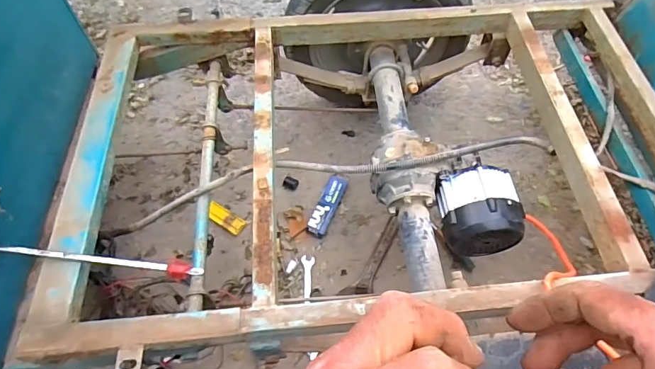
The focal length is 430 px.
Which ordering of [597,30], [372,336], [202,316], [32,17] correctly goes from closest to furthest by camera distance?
1. [372,336]
2. [202,316]
3. [32,17]
4. [597,30]

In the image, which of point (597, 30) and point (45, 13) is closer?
point (45, 13)

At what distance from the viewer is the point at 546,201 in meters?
0.98

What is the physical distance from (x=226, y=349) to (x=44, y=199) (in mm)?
424

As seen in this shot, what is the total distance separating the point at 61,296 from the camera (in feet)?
1.91

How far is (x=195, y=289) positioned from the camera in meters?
0.66

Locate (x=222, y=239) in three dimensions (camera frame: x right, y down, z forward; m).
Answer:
(-0.233, 0.122, 0.989)

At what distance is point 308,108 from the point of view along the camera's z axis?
3.778ft

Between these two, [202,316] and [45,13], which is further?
[45,13]

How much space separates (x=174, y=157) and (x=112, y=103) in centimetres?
39.5

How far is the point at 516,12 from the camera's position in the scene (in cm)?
83.8

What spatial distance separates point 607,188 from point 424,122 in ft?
1.83

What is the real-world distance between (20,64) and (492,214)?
768mm

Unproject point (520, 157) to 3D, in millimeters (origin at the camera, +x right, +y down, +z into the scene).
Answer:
(489, -68, 1074)

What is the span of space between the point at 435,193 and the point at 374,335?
23.32 inches

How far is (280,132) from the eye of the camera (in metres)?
1.11

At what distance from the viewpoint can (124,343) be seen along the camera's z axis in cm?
54.1

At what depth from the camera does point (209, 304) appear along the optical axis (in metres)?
0.69

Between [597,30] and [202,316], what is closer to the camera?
[202,316]

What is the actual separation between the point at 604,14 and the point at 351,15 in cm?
50.3

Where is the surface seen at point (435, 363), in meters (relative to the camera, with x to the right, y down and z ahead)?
(0.046, 0.077, 0.185)

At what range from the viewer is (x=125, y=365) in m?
0.53

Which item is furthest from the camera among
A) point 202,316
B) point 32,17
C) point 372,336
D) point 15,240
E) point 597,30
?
point 597,30
